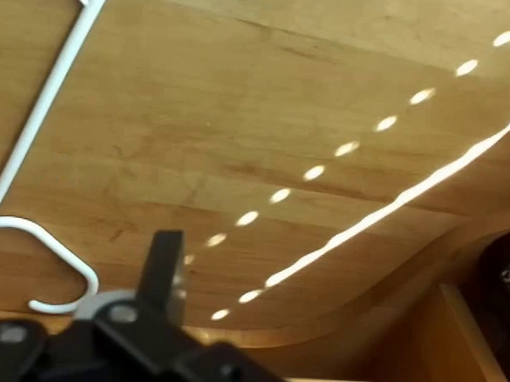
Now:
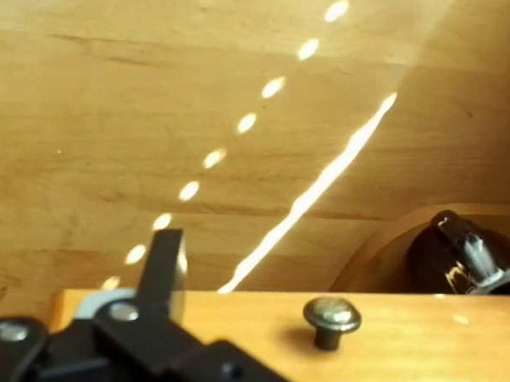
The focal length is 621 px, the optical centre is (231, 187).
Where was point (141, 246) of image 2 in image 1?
[253, 213]
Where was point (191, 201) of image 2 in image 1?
[312, 181]
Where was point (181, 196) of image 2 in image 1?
[306, 175]
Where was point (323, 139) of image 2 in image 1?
[447, 145]
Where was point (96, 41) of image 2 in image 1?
[276, 31]
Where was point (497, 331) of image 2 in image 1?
out of view
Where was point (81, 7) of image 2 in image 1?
out of view
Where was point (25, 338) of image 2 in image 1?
on the gripper
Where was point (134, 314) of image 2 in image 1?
on the gripper
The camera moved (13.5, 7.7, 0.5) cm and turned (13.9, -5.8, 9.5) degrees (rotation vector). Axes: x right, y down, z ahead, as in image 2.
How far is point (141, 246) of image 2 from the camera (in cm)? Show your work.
In image 1: (253, 213)
Lens distortion: small
Corrected for the turn = (253, 213) rotated by (-13.9, 5.8, -9.5) degrees = (336, 359)
Disparity in x = 336 − 141 = 195 px
Pixels from centre = 336 − 231 = 105 px
Depth = (focal length × move right − pixels from centre × move ahead) ÷ disparity = (621 × 13.5 − 105 × 0.5) ÷ 195 = (8383.5 − 52.5) ÷ 195 = 8331 ÷ 195 = 42.7 cm
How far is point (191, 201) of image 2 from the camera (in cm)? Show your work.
In image 1: (312, 181)
Lens distortion: small
Corrected for the turn = (312, 181) rotated by (-13.9, 5.8, -9.5) degrees = (391, 316)
Disparity in x = 391 − 191 = 200 px
Pixels from centre = 391 − 231 = 160 px
Depth = (focal length × move right − pixels from centre × move ahead) ÷ disparity = (621 × 13.5 − 160 × 0.5) ÷ 200 = (8383.5 − 80) ÷ 200 = 8303.5 ÷ 200 = 41.5 cm
